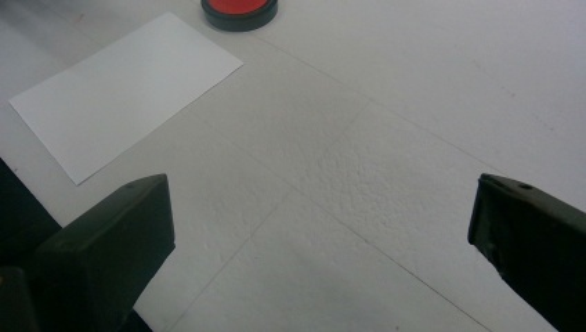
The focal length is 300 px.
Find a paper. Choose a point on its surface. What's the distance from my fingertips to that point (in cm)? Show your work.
Where the fingertips would meet: at (316, 183), depth ≈ 11.2 cm
Paper: at (96, 107), depth ≈ 22.4 cm
Ahead = object depth - fingertip depth = 22.4 - 11.2 = 11.2 cm
Right of the fingertips ≈ -15.6 cm
Down from the fingertips ≈ -5.0 cm
Total distance = √(ahead² + right² + down²) = √(11.2² + (-15.6)² + (-5.0)²) = 19.8 cm
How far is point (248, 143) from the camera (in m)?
0.21
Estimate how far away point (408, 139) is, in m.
0.21
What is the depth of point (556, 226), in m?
0.06
